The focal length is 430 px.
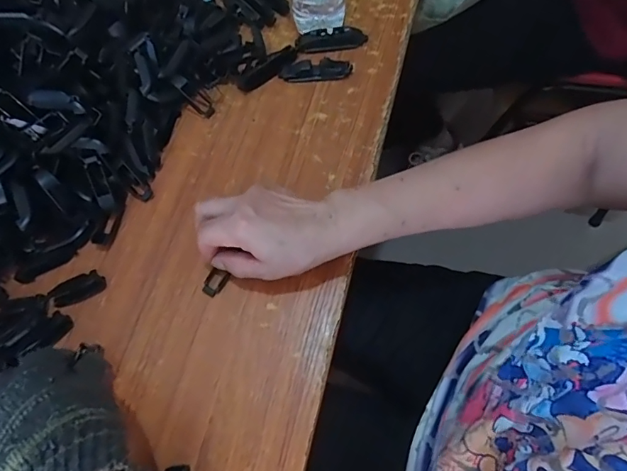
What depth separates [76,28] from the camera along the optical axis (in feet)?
1.411

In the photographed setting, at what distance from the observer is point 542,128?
341 millimetres

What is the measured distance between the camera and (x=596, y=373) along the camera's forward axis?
0.247 m

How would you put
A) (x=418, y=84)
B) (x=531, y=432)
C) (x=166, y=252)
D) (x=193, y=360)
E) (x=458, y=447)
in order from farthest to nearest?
(x=418, y=84)
(x=166, y=252)
(x=193, y=360)
(x=458, y=447)
(x=531, y=432)

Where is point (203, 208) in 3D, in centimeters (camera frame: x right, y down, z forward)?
(-9.7, -2.4, 38.3)

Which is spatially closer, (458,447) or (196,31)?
(458,447)

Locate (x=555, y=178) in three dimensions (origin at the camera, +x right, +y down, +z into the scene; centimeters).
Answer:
(18.5, -4.4, 33.2)

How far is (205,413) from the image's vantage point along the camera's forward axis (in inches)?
14.52

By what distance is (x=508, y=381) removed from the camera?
30.3cm

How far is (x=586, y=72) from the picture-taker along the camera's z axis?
0.685 meters

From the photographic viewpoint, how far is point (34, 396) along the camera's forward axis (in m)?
0.285

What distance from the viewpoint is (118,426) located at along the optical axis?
298mm

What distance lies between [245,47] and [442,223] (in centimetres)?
31.6

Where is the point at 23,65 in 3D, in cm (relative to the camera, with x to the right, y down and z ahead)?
(-28.5, -16.7, 42.5)

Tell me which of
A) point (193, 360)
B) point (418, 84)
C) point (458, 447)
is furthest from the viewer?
point (418, 84)

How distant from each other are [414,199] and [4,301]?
388mm

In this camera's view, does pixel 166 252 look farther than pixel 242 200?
Yes

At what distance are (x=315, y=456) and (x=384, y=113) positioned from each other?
1.202 feet

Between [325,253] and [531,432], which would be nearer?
[531,432]

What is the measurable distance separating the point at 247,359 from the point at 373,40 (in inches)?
15.25

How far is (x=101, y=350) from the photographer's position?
0.392 metres

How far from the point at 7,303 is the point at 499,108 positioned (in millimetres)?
843

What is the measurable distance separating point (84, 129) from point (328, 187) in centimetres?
24.3
